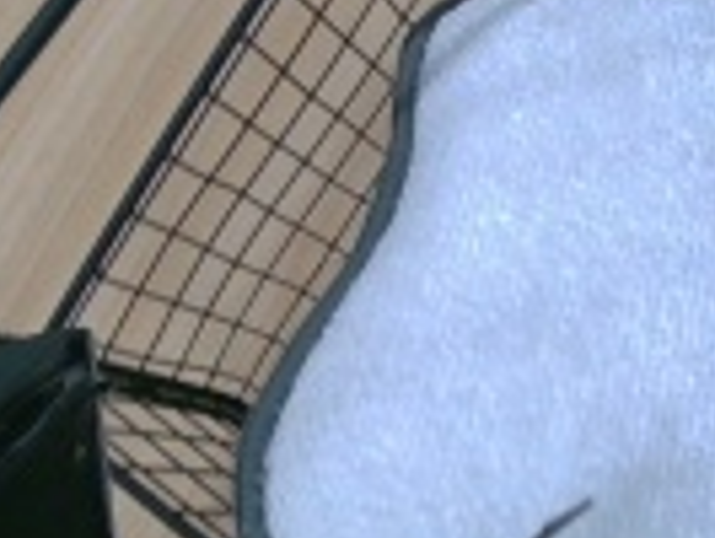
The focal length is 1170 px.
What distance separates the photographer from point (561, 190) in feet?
0.651

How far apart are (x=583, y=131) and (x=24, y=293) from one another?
0.185 meters

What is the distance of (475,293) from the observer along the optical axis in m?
0.190

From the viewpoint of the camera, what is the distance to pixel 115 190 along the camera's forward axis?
328 millimetres

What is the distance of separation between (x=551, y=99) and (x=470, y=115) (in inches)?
0.60

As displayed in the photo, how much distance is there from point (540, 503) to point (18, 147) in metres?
0.228

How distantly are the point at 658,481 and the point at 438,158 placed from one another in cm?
7.7

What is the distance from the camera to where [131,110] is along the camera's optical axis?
33.1cm

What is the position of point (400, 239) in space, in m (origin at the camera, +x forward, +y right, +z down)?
(0.205, 0.008, -0.005)

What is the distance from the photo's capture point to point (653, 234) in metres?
0.190

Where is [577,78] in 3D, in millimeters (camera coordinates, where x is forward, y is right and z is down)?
(217, 42, -36)

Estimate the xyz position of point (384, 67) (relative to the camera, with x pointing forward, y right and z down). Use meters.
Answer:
(0.295, 0.008, -0.050)

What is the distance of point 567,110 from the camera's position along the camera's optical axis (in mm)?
212

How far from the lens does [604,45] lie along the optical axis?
0.726ft

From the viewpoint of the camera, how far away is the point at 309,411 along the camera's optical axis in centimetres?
18.8

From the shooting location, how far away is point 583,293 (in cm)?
18.5

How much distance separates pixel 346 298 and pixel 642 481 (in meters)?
0.064
